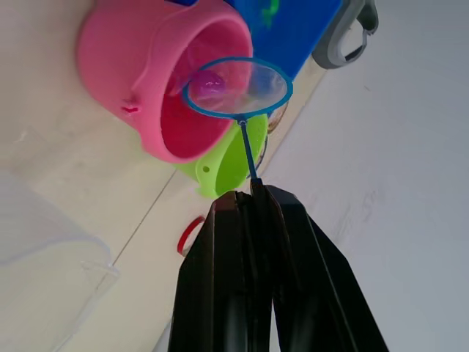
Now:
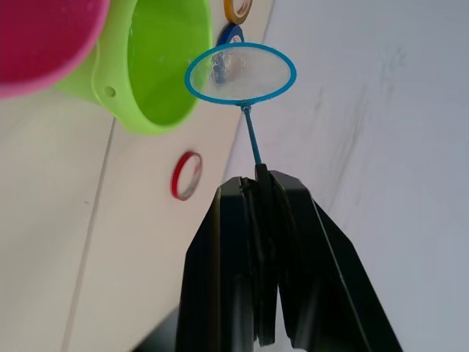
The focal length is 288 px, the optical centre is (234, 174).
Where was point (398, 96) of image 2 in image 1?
[384, 202]
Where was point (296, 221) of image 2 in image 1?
on the gripper
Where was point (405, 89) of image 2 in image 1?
[391, 198]
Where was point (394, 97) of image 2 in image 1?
[381, 202]
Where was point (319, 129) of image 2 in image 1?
hidden
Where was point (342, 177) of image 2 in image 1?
hidden
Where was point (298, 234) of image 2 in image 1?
on the gripper
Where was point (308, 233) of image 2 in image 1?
on the gripper
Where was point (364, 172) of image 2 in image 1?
hidden
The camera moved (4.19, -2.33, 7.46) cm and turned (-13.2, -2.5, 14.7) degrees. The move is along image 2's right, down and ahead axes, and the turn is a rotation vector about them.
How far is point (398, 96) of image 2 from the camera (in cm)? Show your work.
In image 1: (384, 202)
Lens distortion: small
Corrected for the turn = (384, 202) rotated by (13.2, 2.5, -14.7) degrees = (397, 93)
Parallax in y = 93 - 96 = -3 px, too small to triangulate
Depth by eye ≈ 58.8 cm
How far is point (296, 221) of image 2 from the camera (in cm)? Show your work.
In image 1: it moves with the camera, so can't triangulate
Depth by eye ≈ 6.6 cm
